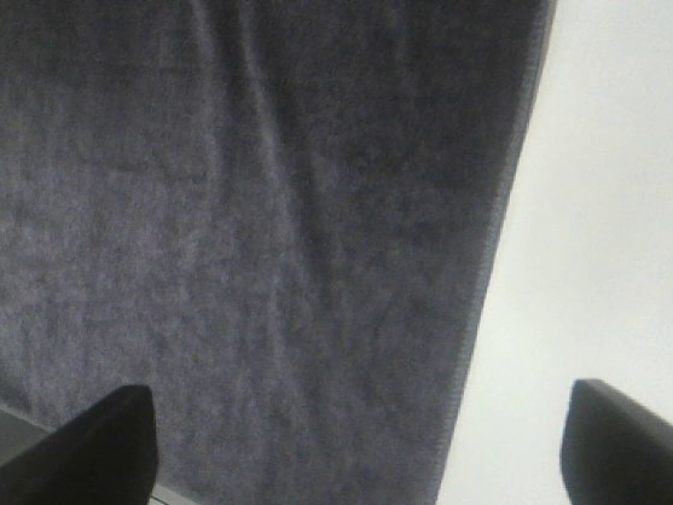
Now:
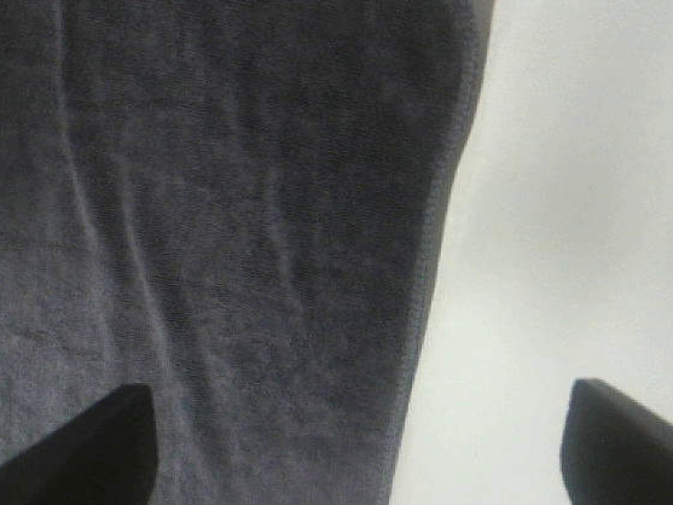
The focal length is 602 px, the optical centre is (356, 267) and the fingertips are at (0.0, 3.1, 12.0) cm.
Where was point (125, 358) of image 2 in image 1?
[230, 173]
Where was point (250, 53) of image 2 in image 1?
out of view
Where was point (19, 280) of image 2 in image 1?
[124, 112]
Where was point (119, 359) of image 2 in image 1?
[224, 175]
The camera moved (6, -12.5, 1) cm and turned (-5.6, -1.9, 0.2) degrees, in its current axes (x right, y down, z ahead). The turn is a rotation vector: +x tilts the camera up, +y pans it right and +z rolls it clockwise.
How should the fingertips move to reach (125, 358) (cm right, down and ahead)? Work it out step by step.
Same point in image 1: (230, 173)
Lens distortion: small
Corrected for the turn = (230, 173) rotated by (5.6, 1.9, -0.2) degrees = (248, 113)
Parallax in y = 113 - 358 = -245 px
Pixels from centre = 113 - 267 = -154 px
Depth = (focal length × move down - pixels from centre × move ahead) / parallax = (602 × (-12.5) - (-154) × 1) / (-245) = (-7525 - (-154)) / (-245) = -7371 / (-245) = 30.1 cm
Right of the camera = (x - centre x) × depth / focal length = (125 - 356) × 30.1 / 602 = -11.6 cm
Down from the camera = (y - centre y) × depth / focal length = (358 - 267) × 30.1 / 602 = 4.5 cm
Offset = (right, down, depth) - fingertips = (-11.6, 4.5, 30.1) - (0.0, 3.1, 12.0) = (-11.6, 1.4, 18.1) cm
Between the fingers? no
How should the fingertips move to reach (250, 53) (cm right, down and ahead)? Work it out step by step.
Same point in image 1: out of view, so can't triangulate
Estimated depth ≈ 24.0 cm
Right of the camera = (x - centre x) × depth / focal length = (250 - 356) × 24.0 / 602 = -4.2 cm
Down from the camera = (y - centre y) × depth / focal length = (53 - 267) × 24.0 / 602 = -8.5 cm
Offset = (right, down, depth) - fingertips = (-4.2, -8.5, 24.0) - (0.0, 3.1, 12.0) = (-4.2, -11.6, 12.0) cm
Between the fingers? no
